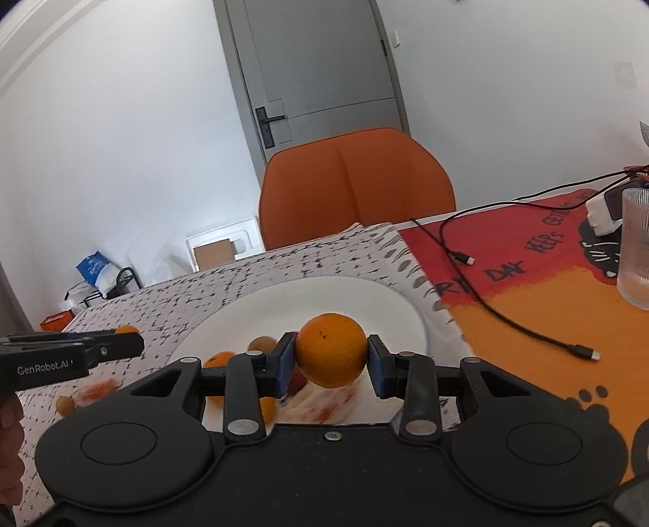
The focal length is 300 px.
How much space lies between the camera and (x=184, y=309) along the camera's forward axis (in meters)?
0.380

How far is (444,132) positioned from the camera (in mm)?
1156

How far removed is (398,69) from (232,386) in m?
1.751

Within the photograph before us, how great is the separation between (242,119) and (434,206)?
4.018ft

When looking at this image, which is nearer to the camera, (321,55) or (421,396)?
(421,396)

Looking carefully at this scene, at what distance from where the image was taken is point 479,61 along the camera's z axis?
2.320 feet

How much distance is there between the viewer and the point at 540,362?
179 millimetres

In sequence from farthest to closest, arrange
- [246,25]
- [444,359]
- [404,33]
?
[246,25], [404,33], [444,359]

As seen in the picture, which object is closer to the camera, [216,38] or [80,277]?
[216,38]

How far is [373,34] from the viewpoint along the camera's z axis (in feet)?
4.274

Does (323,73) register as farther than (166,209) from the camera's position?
No

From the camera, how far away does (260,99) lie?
140.4 cm

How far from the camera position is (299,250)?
0.465 metres

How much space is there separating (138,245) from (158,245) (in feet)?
0.510

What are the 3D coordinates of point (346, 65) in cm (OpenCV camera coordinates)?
(7.4, -109.7, 137.3)

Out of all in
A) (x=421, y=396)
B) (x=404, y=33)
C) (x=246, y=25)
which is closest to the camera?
(x=421, y=396)

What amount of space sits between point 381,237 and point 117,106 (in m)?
1.852

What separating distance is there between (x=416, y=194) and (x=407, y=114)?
1.061 metres

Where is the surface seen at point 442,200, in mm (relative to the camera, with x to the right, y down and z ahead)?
(263, -164, 683)

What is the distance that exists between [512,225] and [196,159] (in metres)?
1.609

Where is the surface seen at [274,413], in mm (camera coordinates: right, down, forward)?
(-40, 99, 187)

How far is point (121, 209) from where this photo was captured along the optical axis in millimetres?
1543

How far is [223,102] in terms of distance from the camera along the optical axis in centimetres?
138.9
